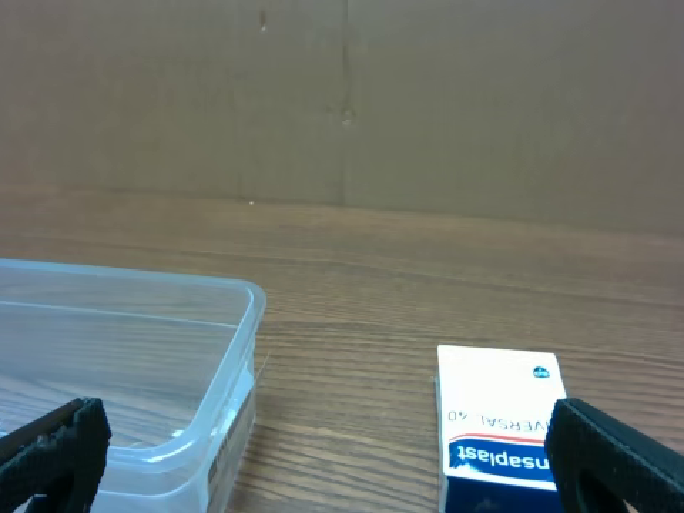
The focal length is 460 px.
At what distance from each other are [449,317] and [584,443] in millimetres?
350

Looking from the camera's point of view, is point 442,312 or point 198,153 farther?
point 198,153

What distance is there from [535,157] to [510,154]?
29mm

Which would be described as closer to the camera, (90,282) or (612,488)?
(612,488)

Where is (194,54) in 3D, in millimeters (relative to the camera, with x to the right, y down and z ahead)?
(-188, -256, 576)

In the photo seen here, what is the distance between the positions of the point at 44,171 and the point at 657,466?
2.698 feet

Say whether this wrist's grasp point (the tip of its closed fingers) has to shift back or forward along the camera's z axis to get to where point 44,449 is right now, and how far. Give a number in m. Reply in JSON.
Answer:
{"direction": "back", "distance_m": 0.021}

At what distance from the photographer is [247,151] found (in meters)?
0.63

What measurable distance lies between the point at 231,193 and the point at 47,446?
610 millimetres

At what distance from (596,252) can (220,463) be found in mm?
478

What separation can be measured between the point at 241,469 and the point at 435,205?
43.6 cm

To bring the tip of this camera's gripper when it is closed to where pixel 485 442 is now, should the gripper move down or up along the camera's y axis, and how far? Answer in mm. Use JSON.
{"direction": "down", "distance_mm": 70}

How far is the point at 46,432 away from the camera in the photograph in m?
0.07

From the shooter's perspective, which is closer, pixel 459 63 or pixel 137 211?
pixel 459 63

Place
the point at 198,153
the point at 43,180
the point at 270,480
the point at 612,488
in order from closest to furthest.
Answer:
the point at 612,488, the point at 270,480, the point at 198,153, the point at 43,180

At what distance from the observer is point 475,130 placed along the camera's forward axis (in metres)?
0.57

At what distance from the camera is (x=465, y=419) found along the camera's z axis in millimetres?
277

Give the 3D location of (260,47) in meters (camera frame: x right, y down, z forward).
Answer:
(-0.101, -0.257, 0.561)

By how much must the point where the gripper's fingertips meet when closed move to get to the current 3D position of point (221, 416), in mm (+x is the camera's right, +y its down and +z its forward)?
(-53, 42, 124)

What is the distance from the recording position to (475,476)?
24.6 cm

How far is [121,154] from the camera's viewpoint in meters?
0.66

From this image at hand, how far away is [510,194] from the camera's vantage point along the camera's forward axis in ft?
1.97

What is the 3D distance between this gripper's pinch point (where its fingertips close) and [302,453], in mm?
223

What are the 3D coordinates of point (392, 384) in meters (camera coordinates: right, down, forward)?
(0.038, 0.096, 0.352)

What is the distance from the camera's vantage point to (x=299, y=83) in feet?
1.88

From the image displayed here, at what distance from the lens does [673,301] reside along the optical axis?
1.498 ft

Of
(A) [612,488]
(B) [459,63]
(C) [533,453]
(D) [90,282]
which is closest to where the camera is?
(A) [612,488]
